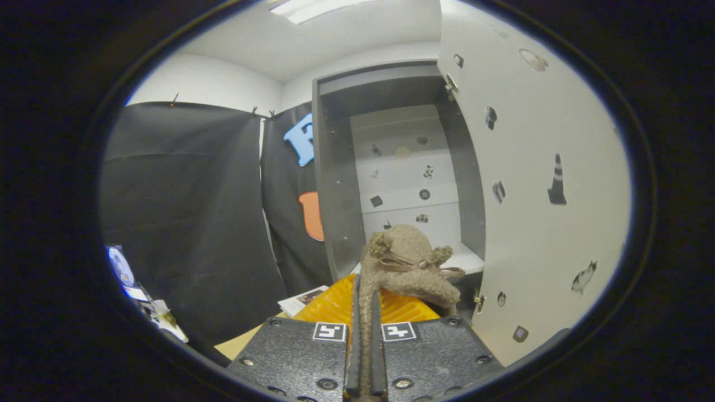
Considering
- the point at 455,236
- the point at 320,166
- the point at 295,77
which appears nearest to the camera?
the point at 320,166

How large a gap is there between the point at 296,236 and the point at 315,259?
7.44 inches

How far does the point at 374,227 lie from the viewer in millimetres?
658

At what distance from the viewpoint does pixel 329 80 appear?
16.22 inches

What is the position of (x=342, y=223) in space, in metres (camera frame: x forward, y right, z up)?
(0.476, -0.052, -0.044)

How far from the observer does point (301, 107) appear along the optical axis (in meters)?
1.041

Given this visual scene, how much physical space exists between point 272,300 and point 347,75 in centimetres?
132.6

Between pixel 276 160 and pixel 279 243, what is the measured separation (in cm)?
61.2

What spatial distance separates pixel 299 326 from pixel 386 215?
23.46 inches

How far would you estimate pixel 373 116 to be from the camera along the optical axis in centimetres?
65.7

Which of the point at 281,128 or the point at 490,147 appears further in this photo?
the point at 281,128

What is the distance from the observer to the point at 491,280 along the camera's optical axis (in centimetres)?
28.2

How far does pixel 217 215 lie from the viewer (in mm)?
769

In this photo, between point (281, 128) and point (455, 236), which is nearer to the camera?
point (455, 236)

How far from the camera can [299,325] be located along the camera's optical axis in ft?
0.208

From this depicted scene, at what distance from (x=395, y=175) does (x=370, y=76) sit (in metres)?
0.397

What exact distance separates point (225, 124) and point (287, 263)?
112.5cm

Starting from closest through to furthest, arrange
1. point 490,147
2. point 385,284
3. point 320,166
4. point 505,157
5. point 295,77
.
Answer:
point 385,284, point 505,157, point 490,147, point 320,166, point 295,77

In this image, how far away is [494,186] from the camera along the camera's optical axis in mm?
263

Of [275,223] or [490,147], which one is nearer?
[490,147]

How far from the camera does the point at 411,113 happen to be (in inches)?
24.40

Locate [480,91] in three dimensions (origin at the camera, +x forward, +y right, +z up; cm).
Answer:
(19.0, 19.4, 22.1)

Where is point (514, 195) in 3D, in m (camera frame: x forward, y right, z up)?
(0.198, 0.221, 0.022)
